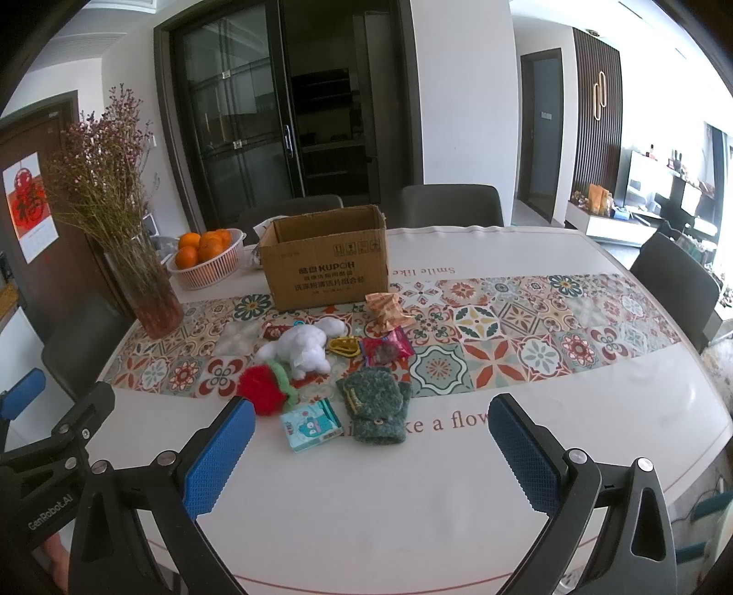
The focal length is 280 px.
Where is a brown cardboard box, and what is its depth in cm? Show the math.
Location: (319, 259)
Edge pixels: (262, 266), (386, 249)
Apparent size = √((386 − 262)² + (266 − 249)²) = 125 px
True size ≈ 22.9 cm
Distance from the camera = focal length × true size / apparent size = 280 × 22.9 / 125 = 51.3 cm
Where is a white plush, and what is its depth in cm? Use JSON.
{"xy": [301, 346], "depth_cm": 40.3}
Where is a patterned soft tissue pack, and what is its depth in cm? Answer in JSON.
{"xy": [314, 424], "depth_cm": 33.6}
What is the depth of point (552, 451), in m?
0.066
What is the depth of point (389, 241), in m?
0.772
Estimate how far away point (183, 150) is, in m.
1.313
